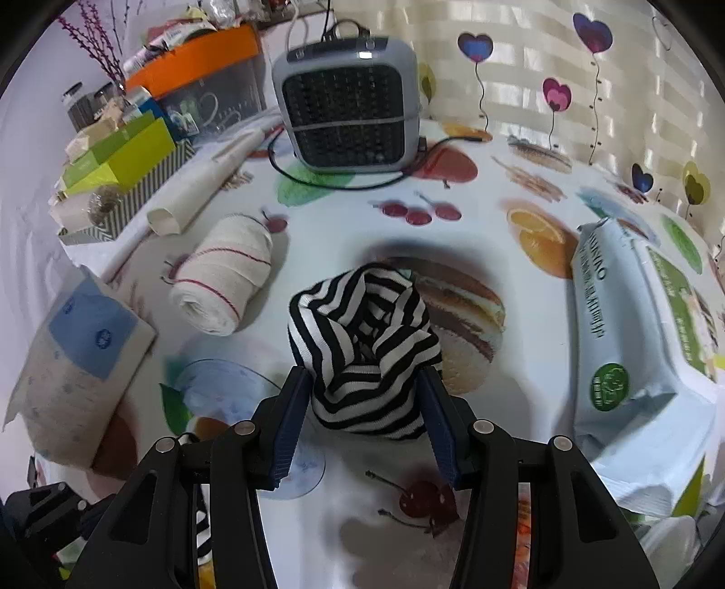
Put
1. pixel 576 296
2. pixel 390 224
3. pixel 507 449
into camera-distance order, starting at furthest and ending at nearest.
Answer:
1. pixel 390 224
2. pixel 576 296
3. pixel 507 449

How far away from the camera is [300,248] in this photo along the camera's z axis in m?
0.197

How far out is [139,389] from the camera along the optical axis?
146 mm

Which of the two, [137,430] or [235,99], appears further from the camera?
[235,99]

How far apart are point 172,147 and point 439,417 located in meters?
0.554

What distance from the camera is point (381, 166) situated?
228 millimetres

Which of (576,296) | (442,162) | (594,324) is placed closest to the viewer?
(594,324)

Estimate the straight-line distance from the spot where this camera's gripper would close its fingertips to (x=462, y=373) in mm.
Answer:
51

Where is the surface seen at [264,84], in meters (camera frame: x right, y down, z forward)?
(-0.203, -0.465, 0.429)

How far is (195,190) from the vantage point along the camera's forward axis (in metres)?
0.231

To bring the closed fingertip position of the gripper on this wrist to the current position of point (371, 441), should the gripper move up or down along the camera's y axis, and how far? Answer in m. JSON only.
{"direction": "down", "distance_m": 0.029}

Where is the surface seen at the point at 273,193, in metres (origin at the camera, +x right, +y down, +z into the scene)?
(-0.084, -0.107, 0.246)

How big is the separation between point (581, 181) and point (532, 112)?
12.0cm

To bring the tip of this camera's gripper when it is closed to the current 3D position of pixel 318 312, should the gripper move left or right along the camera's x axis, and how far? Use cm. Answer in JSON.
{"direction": "left", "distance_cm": 2.1}

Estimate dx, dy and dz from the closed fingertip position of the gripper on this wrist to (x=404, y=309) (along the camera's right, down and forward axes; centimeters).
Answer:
(1.9, -3.4, 0.0)

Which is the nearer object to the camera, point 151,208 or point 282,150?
point 151,208

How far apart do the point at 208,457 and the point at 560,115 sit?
47.5cm

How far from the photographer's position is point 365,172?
240 mm

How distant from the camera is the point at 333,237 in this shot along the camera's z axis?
0.200 metres

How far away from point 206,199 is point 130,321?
167 millimetres

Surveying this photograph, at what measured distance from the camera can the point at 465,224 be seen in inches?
7.66

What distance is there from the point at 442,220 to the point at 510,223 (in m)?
0.057

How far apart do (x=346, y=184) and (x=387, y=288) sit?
15.0 centimetres

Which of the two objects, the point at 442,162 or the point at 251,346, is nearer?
the point at 251,346

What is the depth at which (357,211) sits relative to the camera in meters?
0.214

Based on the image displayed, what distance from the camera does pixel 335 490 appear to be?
109mm

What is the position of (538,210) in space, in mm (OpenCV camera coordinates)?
(157, -82, 200)
